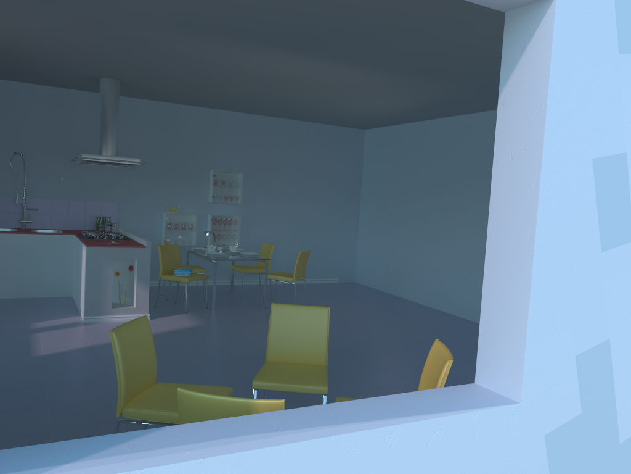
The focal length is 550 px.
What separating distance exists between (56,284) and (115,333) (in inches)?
179

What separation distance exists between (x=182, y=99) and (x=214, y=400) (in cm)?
601

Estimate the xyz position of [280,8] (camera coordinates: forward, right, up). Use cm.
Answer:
(345, -22, 144)

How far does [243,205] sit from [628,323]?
6.47 metres

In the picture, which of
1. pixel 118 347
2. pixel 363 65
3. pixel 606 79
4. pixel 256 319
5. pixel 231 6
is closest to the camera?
pixel 606 79

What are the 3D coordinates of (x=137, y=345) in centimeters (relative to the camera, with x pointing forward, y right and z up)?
(254, -83, -51)

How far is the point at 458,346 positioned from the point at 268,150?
4.24m

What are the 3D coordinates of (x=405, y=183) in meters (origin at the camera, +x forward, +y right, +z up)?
(7.82, 1.28, 0.76)

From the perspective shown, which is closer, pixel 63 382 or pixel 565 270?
pixel 565 270

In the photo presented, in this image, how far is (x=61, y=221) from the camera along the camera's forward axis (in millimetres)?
6873

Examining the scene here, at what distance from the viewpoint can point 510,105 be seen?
180 centimetres

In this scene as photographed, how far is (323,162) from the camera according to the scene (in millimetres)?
8568

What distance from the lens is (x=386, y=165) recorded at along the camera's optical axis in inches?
326

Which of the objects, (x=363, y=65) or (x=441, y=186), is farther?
(x=441, y=186)

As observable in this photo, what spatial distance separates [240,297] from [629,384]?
17.7ft

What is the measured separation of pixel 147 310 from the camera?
18.2ft

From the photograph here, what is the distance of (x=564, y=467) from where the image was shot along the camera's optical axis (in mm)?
1870

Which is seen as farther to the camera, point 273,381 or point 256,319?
point 256,319

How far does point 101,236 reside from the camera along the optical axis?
6123 millimetres

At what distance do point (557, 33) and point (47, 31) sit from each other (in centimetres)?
398

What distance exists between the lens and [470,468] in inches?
65.1

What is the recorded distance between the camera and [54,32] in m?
4.30

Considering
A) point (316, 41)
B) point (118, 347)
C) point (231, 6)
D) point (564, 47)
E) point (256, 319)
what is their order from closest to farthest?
1. point (564, 47)
2. point (118, 347)
3. point (231, 6)
4. point (316, 41)
5. point (256, 319)
